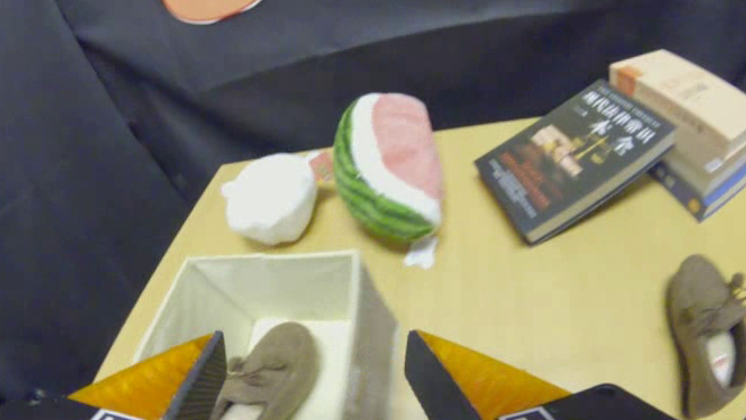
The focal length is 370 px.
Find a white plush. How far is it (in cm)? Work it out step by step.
Location: (270, 197)
Edge pixels: (225, 210), (318, 192)
Apparent size = sqrt((318 - 225)**2 + (210 - 192)**2) = 95 px
Physical size ~ 13.9 cm
Distance from the camera = focal length * physical size / apparent size = 370 * 13.9 / 95 = 54.1 cm
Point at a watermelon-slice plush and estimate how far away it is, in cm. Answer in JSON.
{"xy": [389, 166], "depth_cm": 44.0}
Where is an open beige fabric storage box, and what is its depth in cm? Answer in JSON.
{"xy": [370, 354], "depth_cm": 26.3}
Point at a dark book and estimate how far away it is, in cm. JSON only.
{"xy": [571, 155], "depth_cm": 40.8}
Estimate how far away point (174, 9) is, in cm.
69.5
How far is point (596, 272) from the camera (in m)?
0.33
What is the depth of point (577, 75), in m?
0.61
